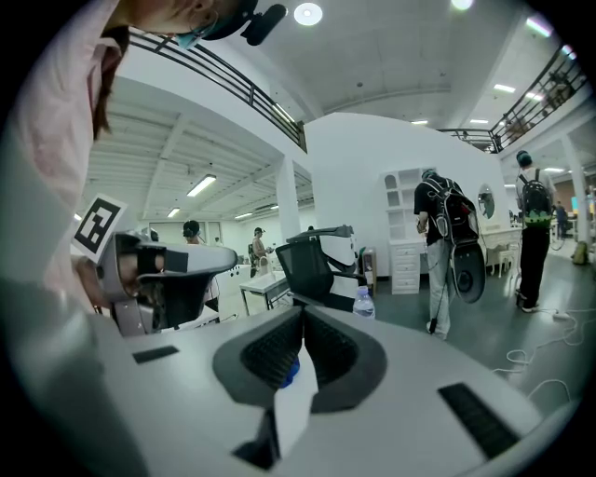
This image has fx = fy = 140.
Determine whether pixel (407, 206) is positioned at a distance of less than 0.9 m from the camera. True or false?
false
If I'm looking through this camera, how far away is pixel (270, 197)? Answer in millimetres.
That's 4885 mm.
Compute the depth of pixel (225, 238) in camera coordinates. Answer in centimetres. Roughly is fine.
It's 556 cm away.
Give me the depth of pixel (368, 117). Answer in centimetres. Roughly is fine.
About 217 cm from the camera.
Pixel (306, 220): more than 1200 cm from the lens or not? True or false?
false
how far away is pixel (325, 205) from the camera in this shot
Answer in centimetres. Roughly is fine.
Somewhere near 275 cm.
